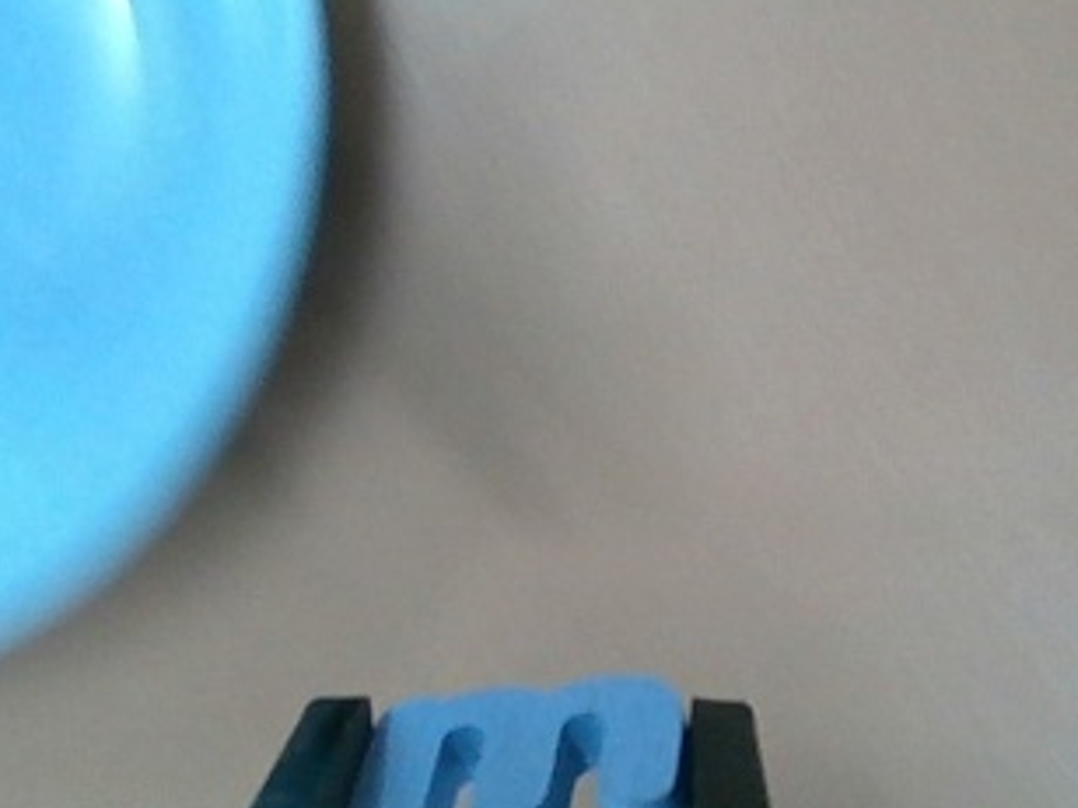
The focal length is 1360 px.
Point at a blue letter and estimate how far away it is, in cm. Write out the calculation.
Pixel: (523, 767)
Edge pixels: (359, 800), (683, 765)
Size in the image = sqrt((683 - 359)**2 + (800 - 765)**2) = 326 px
True size ~ 3.4 cm
Distance = focal length * true size / size in the image = 1360 * 3.4 / 326 = 14.2 cm
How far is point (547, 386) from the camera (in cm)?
23.2
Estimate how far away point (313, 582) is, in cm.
23.5
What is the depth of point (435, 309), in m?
0.232
